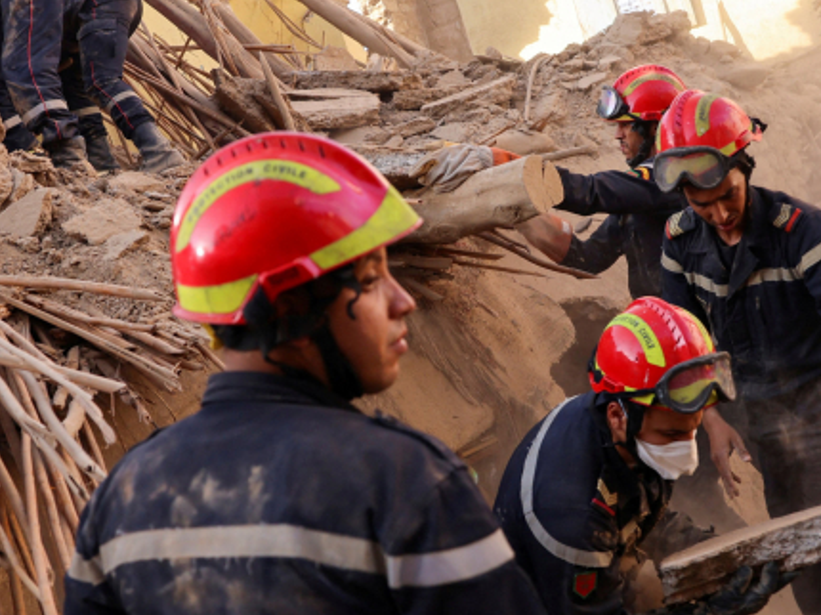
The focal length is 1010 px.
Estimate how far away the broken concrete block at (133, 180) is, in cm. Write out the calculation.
Edges: (107, 183), (163, 182)
Physical size ~ 26.4 cm
Apparent size = sqrt((163 - 107)**2 + (183 - 182)**2) = 56 px
Distance = focal length * physical size / apparent size = 1010 * 26.4 / 56 = 476.1 cm
